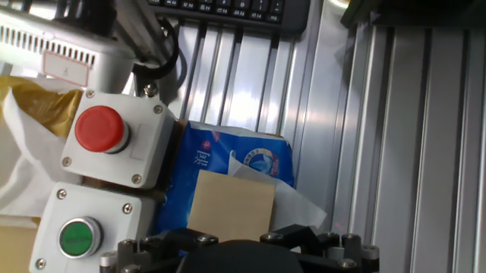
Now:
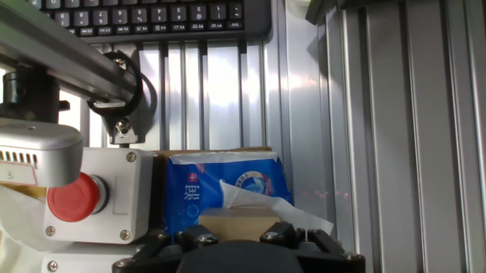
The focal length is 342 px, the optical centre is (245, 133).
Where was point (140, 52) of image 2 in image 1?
[181, 28]
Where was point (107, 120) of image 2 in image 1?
[138, 80]
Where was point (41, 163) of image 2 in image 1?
[96, 65]
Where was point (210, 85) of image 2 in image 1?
[238, 71]
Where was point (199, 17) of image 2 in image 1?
[242, 5]
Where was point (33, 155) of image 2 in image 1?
[92, 56]
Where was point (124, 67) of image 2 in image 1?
[165, 34]
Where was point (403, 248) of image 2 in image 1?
[392, 259]
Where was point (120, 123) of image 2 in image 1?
[149, 86]
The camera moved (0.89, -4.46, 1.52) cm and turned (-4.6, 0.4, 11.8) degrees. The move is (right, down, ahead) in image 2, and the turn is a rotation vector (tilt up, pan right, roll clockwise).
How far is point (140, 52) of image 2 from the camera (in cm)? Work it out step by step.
Match in image 1: (181, 28)
Lens distortion: small
Without the rotation = (181, 28) rotated by (4.6, -0.4, -11.8) degrees = (153, 13)
Disparity in y = 13 - 52 = -39 px
Pixels from centre = 13 - 133 = -120 px
Depth = (focal length * move down - pixels from centre * move ahead) / disparity = (342 * (-4.46) - (-120) * 1.52) / (-39) = (-1525.32 - (-182.4)) / (-39) = -1342.92 / (-39) = 34.4 cm
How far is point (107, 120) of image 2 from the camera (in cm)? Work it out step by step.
Match in image 1: (138, 80)
Lens distortion: small
Without the rotation = (138, 80) rotated by (4.6, -0.4, -11.8) degrees = (122, 75)
Disparity in y = 75 - 120 = -45 px
Pixels from centre = 75 - 133 = -58 px
Depth = (focal length * move down - pixels from centre * move ahead) / disparity = (342 * (-4.46) - (-58) * 1.52) / (-45) = (-1525.32 - (-88.16)) / (-45) = -1437.16 / (-45) = 31.9 cm
